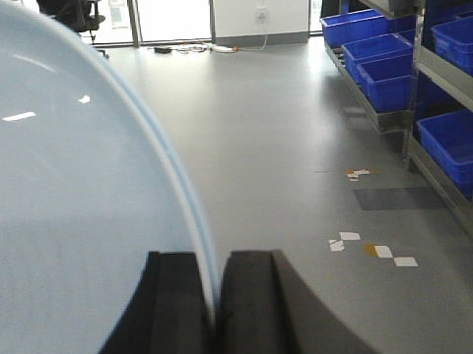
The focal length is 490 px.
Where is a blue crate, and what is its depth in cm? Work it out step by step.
Position in the image: (367, 46)
Edges: (344, 66), (402, 38)
Size in the image = sqrt((402 - 344)^2 + (66 - 38)^2) = 64 px
Real size: about 36.6 cm
Distance from the camera = focal length * real size / size in the image = 490 * 36.6 / 64 = 280.2 cm
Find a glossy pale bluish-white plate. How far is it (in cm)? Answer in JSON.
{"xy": [42, 184], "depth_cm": 14.8}
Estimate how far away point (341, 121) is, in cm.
287.7
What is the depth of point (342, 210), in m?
2.014
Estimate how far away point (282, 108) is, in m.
3.138
